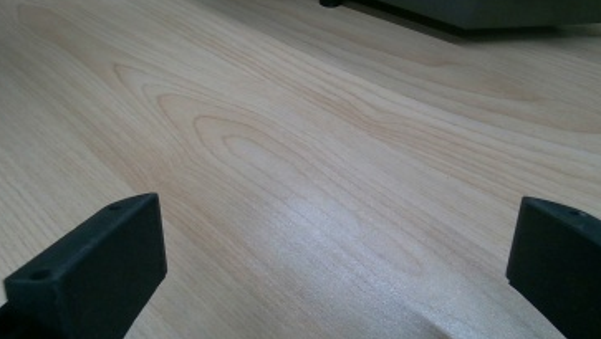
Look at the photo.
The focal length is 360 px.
The surface at column 414, row 316 — depth?
(A) 6 cm
(B) 54 cm
(C) 26 cm
(D) 12 cm
D
Estimate depth: the surface at column 497, row 189.
(A) 28 cm
(B) 17 cm
(C) 10 cm
(D) 48 cm
B
Which is closer: the surface at column 110, row 230, the surface at column 522, row 95?
(A) the surface at column 522, row 95
(B) the surface at column 110, row 230
B
Is the camera closer to the surface at column 106, row 275 than to the surface at column 68, row 210?
(A) No
(B) Yes
B
